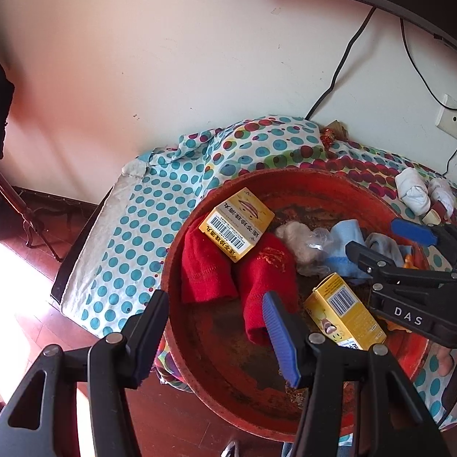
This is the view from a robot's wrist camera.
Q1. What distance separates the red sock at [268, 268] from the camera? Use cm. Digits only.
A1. 19.1

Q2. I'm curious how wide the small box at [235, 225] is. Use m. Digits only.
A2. 0.048

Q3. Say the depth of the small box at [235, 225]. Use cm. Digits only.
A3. 19.8

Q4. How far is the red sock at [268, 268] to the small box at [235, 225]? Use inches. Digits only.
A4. 1.9

